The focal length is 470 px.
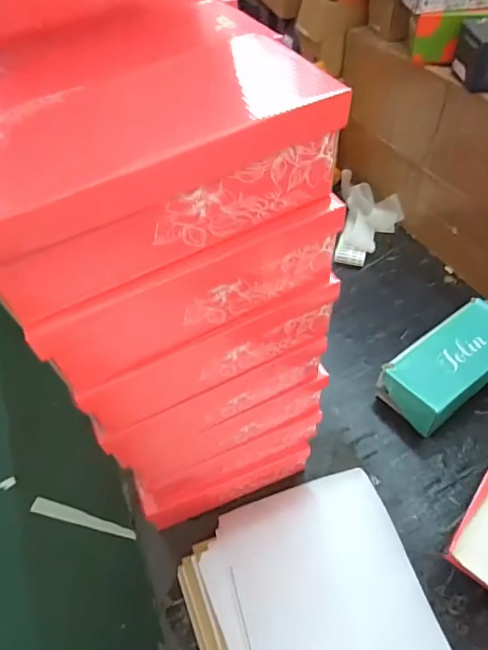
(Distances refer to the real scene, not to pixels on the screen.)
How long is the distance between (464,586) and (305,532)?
0.263 meters

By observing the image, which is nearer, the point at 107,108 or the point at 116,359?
the point at 107,108

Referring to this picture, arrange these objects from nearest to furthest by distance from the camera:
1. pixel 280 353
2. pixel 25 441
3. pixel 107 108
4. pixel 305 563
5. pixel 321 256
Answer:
1. pixel 107 108
2. pixel 321 256
3. pixel 280 353
4. pixel 305 563
5. pixel 25 441

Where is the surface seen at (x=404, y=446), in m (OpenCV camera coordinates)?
(0.304, 0.231, 0.879)

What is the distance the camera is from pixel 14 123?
33.6 centimetres

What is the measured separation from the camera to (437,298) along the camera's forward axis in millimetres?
1124

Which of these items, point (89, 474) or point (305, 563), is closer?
point (305, 563)

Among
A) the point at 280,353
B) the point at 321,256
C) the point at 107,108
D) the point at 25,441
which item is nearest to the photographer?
the point at 107,108

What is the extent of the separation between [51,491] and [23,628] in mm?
421

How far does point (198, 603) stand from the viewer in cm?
72.4

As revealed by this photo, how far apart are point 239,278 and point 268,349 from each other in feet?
0.426

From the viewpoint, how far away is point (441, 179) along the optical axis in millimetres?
1111

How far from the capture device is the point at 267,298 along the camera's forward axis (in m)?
0.464

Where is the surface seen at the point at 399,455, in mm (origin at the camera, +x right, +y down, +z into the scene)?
(291, 244, 867)

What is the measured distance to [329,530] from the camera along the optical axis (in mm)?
737

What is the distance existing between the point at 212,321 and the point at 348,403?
1.959 feet

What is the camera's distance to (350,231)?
1239 millimetres

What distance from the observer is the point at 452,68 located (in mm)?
981

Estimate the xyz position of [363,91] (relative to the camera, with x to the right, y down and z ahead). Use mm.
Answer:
(335, -648, 1290)

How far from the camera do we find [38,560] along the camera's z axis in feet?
5.277

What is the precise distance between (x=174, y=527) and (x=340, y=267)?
0.722 m

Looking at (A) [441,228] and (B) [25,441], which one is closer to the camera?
(A) [441,228]

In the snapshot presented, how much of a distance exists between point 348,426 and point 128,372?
60.1 centimetres
